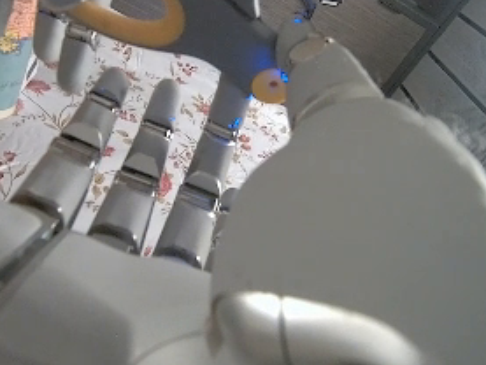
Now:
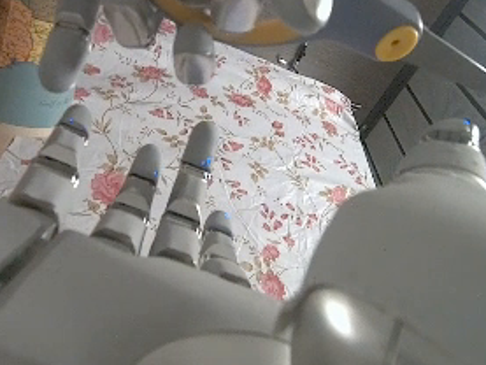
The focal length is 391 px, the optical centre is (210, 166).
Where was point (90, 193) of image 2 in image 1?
hidden
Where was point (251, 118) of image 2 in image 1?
hidden
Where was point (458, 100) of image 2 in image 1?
hidden
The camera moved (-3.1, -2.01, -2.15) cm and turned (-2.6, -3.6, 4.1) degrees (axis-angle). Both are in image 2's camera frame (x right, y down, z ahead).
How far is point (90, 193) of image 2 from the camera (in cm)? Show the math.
Match in image 1: hidden, so can't triangulate
Depth by eye ≈ 68.3 cm
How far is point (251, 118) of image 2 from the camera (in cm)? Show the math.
Match in image 1: hidden, so can't triangulate
Depth by eye ≈ 100.6 cm
